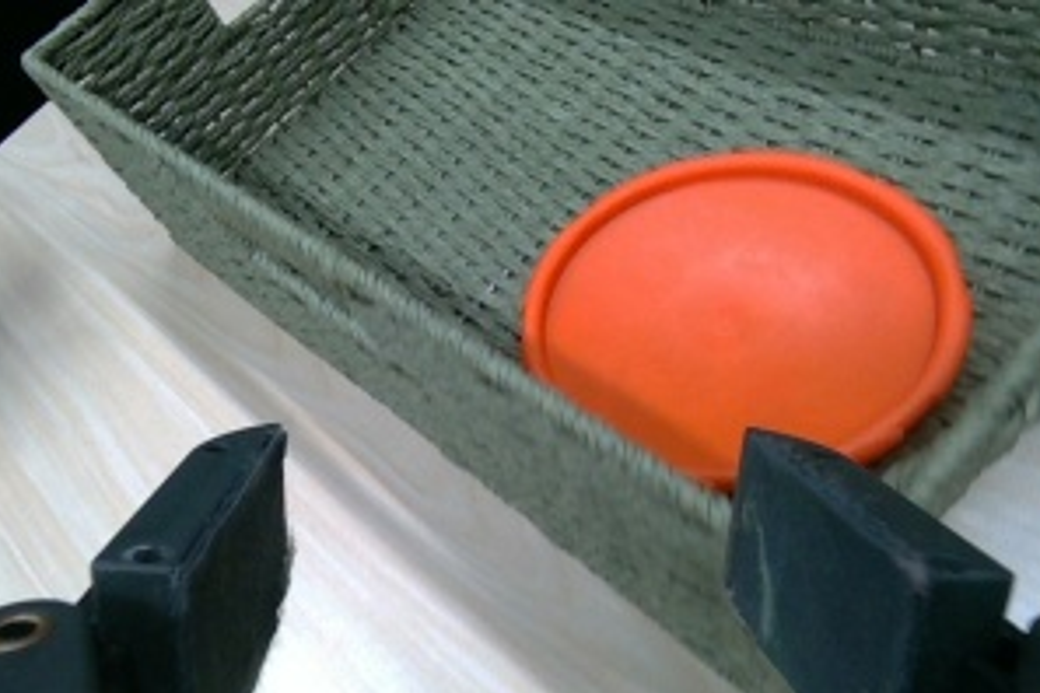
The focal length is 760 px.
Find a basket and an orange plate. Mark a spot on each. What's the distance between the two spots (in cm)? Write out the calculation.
Basket: at (365, 148), depth: about 40.9 cm
Orange plate: at (751, 299), depth: about 27.4 cm
Gap across the image: about 18.2 cm
Depth gap = 40.9 - 27.4 = 13.5 cm
Distance = sqrt(gap across the image^2 + depth gap^2) = sqrt(18.2^2 + 13.5^2) = 22.7 cm
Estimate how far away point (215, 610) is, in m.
0.07
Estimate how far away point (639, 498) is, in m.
0.16
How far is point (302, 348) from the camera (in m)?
0.36
